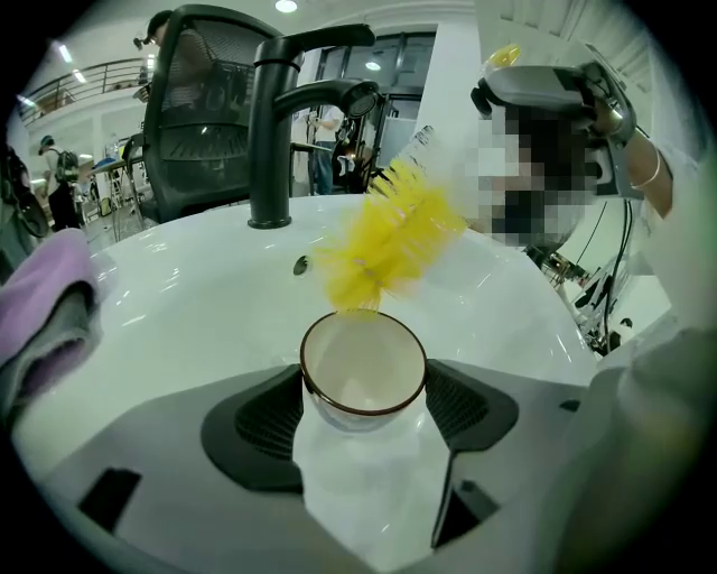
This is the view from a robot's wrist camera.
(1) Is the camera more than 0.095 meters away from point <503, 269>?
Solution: Yes.
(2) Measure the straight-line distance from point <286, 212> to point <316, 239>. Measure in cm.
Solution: 4.4
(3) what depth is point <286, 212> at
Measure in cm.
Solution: 16.0
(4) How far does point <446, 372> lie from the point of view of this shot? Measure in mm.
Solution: 66
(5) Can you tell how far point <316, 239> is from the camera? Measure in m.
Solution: 0.163
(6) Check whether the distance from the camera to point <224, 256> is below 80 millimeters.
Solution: No.
